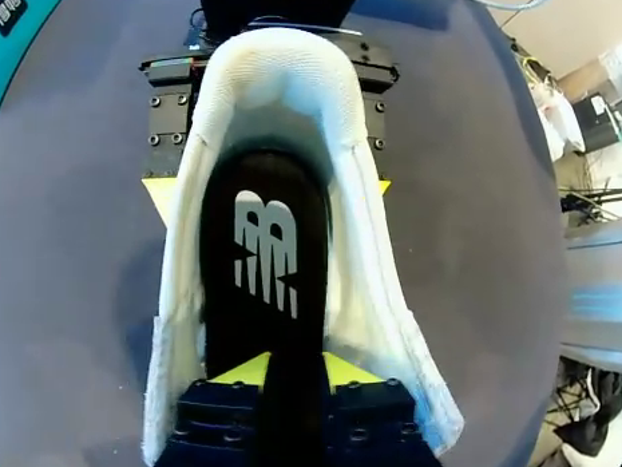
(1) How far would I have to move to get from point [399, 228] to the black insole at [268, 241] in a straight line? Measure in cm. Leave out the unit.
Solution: 10.5
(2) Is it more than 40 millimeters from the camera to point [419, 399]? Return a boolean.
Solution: true
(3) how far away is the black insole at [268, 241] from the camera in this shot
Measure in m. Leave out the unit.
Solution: 0.123
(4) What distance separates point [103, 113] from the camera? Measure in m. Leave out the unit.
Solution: 0.155
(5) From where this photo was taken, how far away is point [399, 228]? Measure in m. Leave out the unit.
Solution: 0.191
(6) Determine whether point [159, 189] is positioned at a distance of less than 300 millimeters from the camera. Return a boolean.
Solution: true
